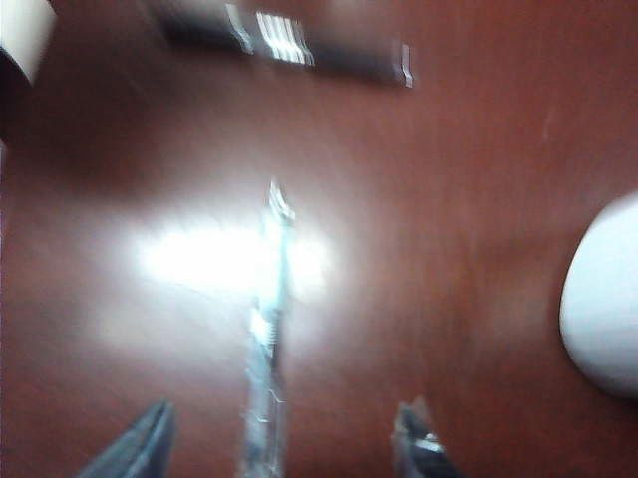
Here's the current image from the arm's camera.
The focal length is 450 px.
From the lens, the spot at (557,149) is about 22.6 centimeters away.
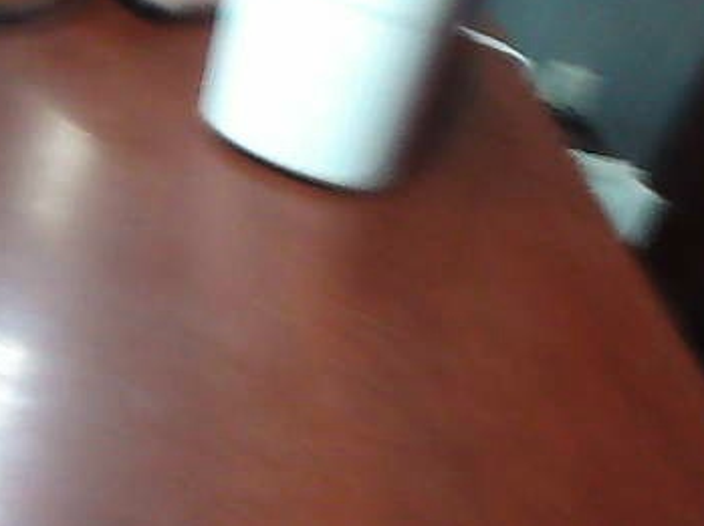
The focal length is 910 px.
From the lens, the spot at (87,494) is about 23.8 centimeters away.
